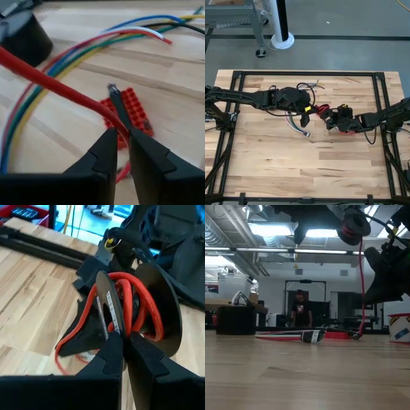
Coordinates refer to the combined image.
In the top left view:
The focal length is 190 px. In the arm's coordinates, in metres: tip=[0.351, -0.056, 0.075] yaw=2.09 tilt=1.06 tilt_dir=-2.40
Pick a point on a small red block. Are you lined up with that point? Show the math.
Small red block: at (131, 112)
Going straight down, the gripper lands at: (153, 176)
Gap right in the image: about -0.012 m
Gap up in the image: about 0.066 m
Image right, in the arm's axes = (cos(yaw), sin(yaw)) = (cos(2.09), sin(2.09)) = (-0.496, 0.868)
Image up, in the arm's axes = (-sin(yaw), cos(yaw)) = (-0.868, -0.496)
Move = gap right * image right + gap up * image up = -0.012 * (-0.496, 0.868) + 0.066 * (-0.868, -0.496) = (-0.051, -0.043) m
Target = tip + move = (0.351, -0.056) + (-0.051, -0.043) = (0.300, -0.099) m
Distance to move = sqrt((-0.051)^2 + (-0.043)^2) = 0.067 m
Lined up (within 0.02 m)? 0.067 >= 0.02, so no
